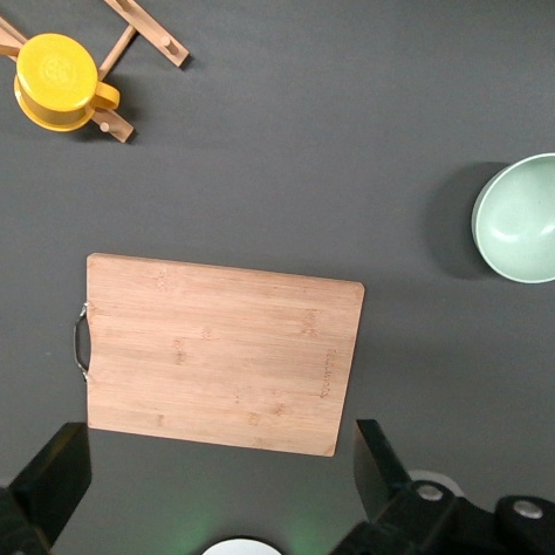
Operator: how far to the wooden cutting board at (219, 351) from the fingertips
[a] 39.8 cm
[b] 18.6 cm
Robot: [a]
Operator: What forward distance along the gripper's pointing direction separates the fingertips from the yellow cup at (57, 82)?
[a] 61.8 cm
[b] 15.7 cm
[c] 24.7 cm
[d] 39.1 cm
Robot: [c]
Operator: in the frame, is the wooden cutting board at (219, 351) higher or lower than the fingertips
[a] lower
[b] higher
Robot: [b]
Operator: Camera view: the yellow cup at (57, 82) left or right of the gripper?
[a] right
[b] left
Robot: [b]
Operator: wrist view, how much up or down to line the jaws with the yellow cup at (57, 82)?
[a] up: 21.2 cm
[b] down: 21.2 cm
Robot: [a]
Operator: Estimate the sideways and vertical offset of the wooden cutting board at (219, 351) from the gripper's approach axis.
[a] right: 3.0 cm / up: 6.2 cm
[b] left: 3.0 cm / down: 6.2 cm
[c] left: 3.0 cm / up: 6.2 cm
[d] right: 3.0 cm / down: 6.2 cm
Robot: [b]
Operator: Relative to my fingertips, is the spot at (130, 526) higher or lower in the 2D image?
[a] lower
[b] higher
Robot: [a]
